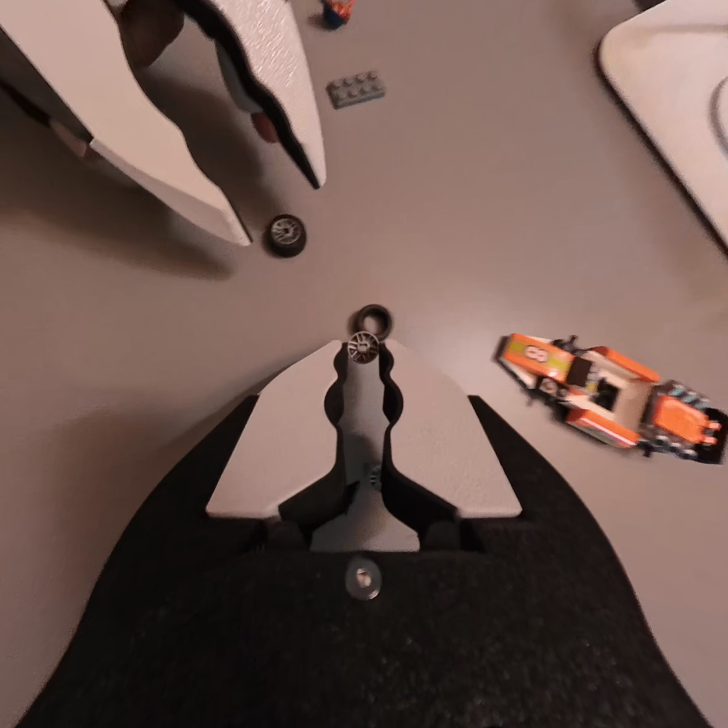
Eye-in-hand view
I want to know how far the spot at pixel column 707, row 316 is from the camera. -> ~19.6cm
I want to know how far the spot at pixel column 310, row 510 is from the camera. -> ~6.9cm
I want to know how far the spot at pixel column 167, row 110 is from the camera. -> ~17.6cm
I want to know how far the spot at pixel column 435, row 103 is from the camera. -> ~19.4cm
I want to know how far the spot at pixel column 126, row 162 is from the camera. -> ~10.2cm
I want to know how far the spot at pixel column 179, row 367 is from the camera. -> ~16.0cm
